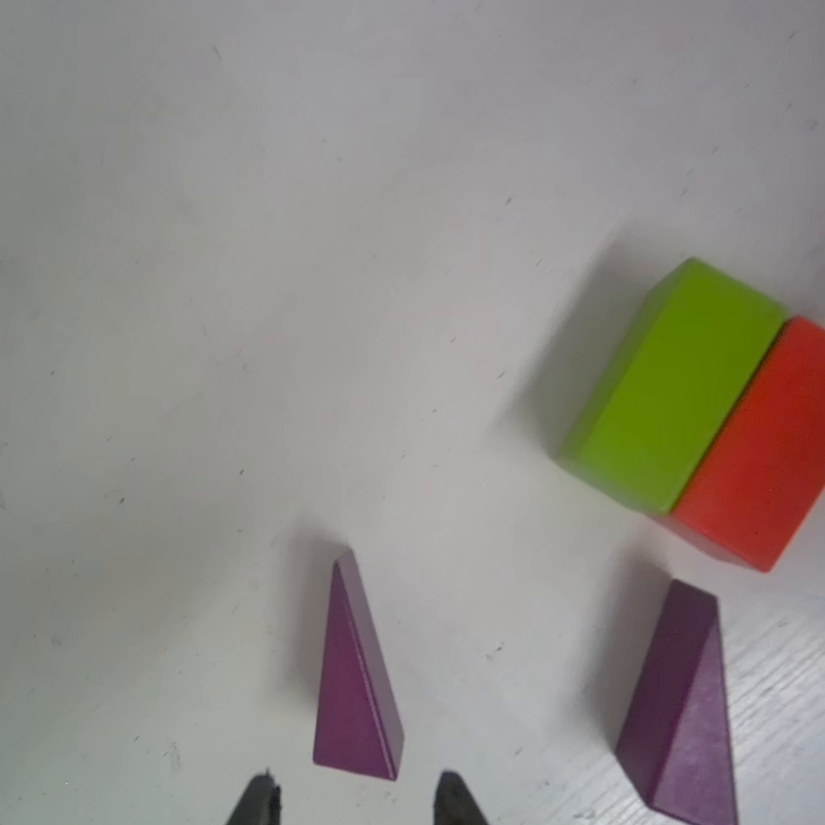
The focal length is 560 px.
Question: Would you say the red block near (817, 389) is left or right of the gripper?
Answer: I'd say right.

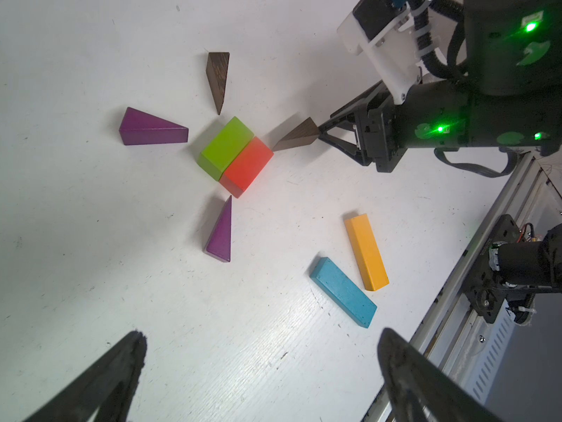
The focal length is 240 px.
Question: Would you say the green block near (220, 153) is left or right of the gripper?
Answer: I'd say left.

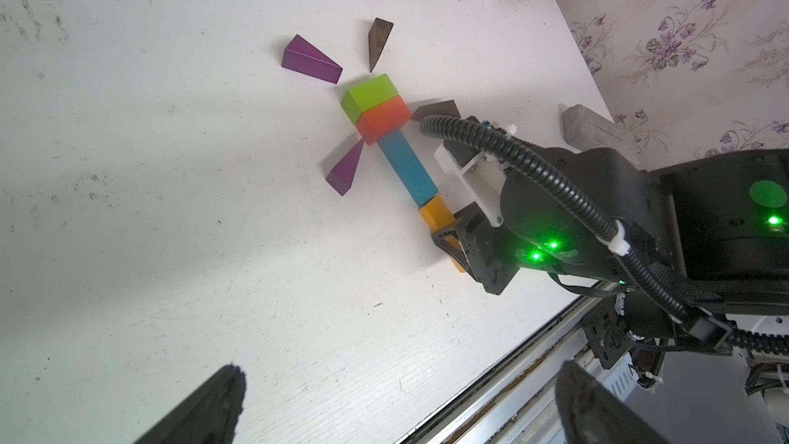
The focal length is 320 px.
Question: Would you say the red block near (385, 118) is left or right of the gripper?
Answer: I'd say left.

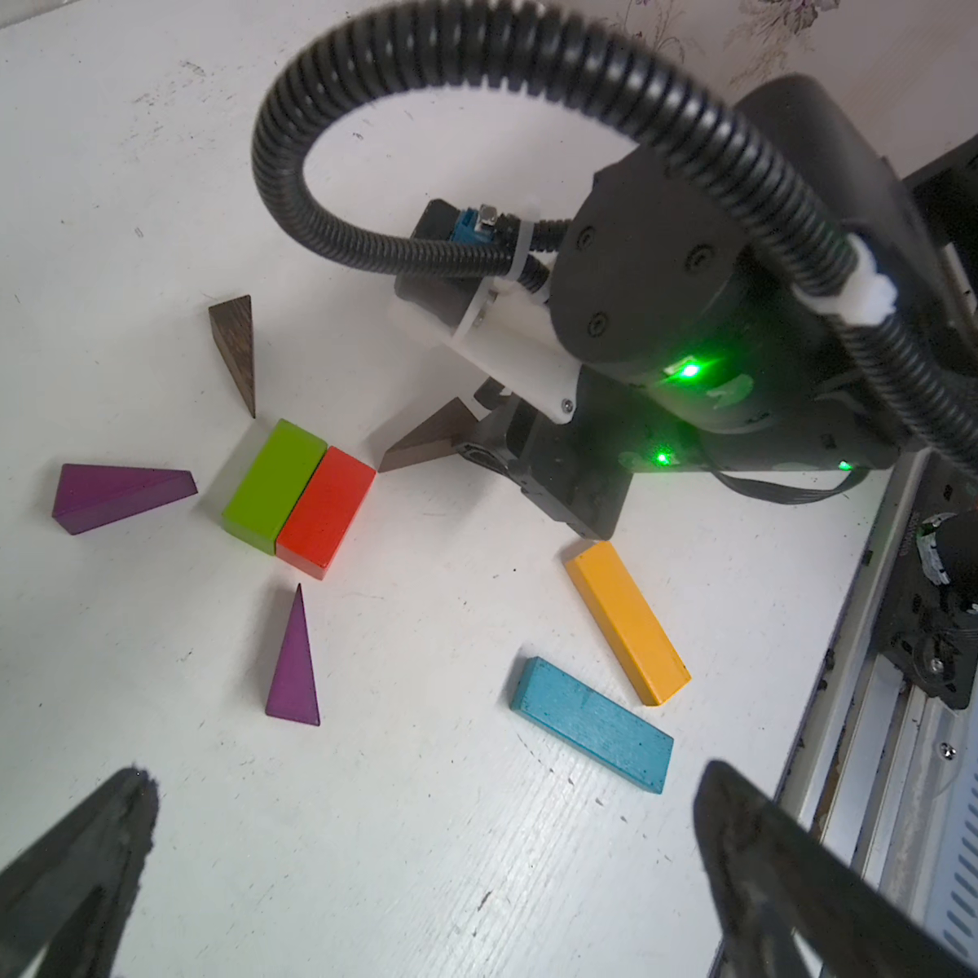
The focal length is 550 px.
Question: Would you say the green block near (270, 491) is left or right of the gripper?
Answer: I'd say left.

